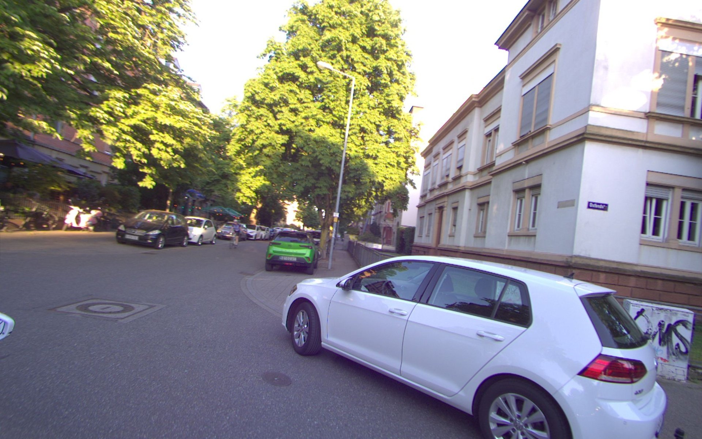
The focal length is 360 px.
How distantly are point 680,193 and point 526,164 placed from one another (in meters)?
4.38

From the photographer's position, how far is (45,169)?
1552 cm

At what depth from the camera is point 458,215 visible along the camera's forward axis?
2126cm

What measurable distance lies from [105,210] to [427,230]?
2139cm

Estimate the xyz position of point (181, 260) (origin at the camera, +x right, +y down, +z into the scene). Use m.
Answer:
(-6.24, 1.08, 13.19)

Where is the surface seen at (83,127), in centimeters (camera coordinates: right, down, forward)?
(-837, -305, 1125)

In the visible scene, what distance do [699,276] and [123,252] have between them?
18.5 meters

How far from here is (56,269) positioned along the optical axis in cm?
785

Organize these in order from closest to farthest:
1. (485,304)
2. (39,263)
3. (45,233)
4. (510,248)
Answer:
1. (485,304)
2. (39,263)
3. (510,248)
4. (45,233)

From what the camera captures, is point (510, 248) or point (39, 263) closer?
point (39, 263)

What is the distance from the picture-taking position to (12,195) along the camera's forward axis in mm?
14313

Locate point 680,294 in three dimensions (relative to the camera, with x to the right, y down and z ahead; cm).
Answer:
(911, 174, 1004)

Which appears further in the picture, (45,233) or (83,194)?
(83,194)

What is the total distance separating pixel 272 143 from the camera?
16877 mm

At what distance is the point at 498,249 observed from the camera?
14.8m

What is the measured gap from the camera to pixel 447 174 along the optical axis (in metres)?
24.6

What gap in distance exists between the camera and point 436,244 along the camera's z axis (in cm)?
2571

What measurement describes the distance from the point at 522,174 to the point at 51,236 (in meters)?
18.4

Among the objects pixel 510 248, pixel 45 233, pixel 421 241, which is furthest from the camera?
pixel 421 241

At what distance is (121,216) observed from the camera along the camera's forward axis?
2189 cm

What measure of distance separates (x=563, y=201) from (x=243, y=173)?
1232 inches

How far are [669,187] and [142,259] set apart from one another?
16232 millimetres

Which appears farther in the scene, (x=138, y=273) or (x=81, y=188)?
(x=81, y=188)
